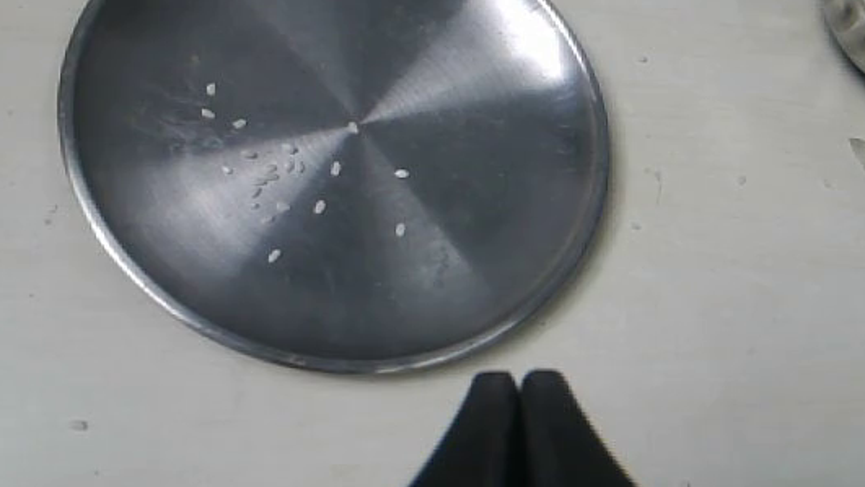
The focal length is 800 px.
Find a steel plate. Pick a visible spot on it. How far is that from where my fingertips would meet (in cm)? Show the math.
Where the fingertips would meet: pixel (520, 433), depth ≈ 12.0 cm
Steel plate: pixel (465, 61), depth ≈ 33.2 cm
Ahead = object depth - fingertip depth = 33.2 - 12.0 = 21.2 cm
Right of the fingertips ≈ -2.0 cm
Down from the fingertips ≈ -9.8 cm
Straight-line distance = √(ahead² + right² + down²) = √(21.2² + (-2.0)² + (-9.8)²) = 23.4 cm
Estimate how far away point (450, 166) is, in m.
0.31
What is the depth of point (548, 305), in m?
0.31
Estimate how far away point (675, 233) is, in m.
0.34
